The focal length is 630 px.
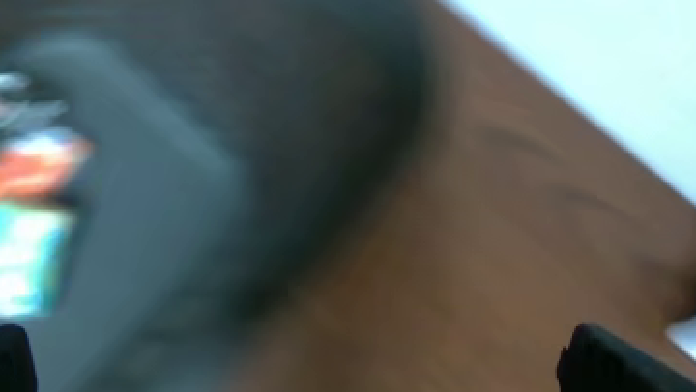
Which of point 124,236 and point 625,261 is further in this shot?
point 625,261

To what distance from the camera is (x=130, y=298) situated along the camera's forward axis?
0.447 meters

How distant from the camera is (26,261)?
1.400ft

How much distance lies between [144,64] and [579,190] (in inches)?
17.10

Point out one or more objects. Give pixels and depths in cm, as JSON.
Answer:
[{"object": "packets", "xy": [4, 211], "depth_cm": 42.3}]

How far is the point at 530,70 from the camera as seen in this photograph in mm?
670

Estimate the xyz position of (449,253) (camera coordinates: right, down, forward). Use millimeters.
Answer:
(89, 51, 581)

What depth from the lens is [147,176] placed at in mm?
474

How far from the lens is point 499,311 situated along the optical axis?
581 mm

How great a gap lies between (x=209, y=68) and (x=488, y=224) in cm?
30.9

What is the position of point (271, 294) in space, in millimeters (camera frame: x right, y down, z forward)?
(-32, 40, 260)

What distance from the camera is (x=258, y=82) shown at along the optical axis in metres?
0.395

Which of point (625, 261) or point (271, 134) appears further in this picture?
point (625, 261)

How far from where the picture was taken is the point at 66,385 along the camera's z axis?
0.420 m

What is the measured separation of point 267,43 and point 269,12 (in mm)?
24

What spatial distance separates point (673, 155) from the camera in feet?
2.135

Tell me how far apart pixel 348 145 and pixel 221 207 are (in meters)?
0.179

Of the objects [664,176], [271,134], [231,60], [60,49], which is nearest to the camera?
[231,60]
